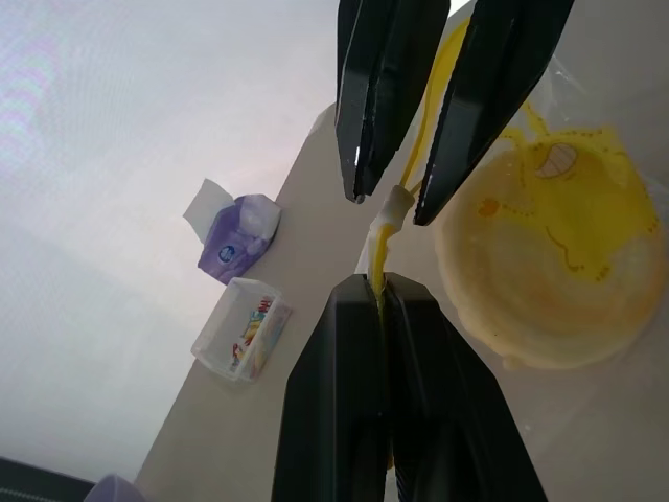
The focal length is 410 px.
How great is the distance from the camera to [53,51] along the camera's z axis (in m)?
0.666

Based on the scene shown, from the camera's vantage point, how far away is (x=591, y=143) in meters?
0.151

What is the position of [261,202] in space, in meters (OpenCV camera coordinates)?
(-0.117, -0.084, 0.659)

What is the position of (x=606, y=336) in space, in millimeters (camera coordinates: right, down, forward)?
(104, 31, 158)

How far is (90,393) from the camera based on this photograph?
0.732 m

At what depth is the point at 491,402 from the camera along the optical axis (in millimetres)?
62

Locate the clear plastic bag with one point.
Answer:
(544, 135)

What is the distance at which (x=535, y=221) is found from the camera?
16.2cm

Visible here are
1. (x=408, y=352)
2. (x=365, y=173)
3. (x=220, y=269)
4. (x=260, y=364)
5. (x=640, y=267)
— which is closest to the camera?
(x=408, y=352)

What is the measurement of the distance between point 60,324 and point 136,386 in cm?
17.4

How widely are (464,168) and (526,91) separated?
18mm

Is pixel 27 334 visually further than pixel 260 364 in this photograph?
Yes

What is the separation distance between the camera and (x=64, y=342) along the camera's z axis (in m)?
0.714

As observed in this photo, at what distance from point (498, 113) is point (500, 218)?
0.091 meters

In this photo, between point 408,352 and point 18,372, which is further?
point 18,372

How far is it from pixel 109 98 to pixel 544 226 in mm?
798

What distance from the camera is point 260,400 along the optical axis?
409 mm

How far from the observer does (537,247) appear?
16.3 centimetres
